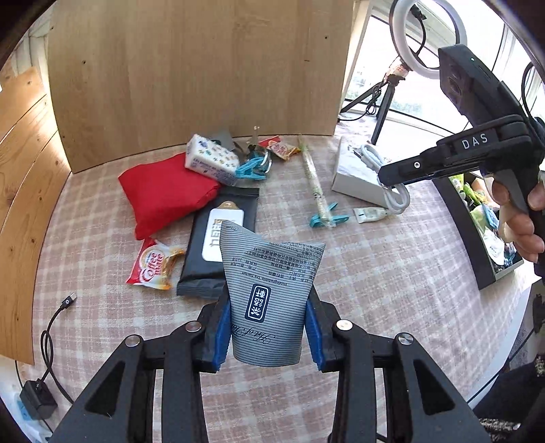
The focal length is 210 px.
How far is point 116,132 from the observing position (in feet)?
0.841

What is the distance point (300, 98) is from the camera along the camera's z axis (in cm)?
31.4

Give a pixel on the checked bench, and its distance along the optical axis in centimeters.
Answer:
[391, 290], 22.2 centimeters

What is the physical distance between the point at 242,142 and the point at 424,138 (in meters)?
0.624

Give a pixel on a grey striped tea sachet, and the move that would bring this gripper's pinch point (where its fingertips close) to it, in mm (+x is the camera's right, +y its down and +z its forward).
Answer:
[270,290], offset (1, -7, -36)

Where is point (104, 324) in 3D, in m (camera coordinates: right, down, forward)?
(-0.180, 0.101, 0.159)

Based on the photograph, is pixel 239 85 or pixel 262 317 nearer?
pixel 262 317

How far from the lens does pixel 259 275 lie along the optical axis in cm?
9.9

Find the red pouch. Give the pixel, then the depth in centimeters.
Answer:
(163, 194), 20.9 centimeters

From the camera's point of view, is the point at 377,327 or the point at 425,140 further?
the point at 425,140

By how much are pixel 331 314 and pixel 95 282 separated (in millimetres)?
255

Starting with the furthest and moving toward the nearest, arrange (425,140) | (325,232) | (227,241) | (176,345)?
(425,140), (325,232), (227,241), (176,345)

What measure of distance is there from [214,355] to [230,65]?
0.351m

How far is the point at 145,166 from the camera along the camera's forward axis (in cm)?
22.4

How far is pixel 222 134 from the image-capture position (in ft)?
1.029

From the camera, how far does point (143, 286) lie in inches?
7.53

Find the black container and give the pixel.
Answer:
[477, 248]

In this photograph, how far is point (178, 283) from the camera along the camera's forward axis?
0.191m

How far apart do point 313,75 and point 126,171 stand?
0.332 m

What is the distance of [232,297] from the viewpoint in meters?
0.097

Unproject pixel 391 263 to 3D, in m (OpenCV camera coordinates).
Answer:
(0.162, 0.043, 0.243)
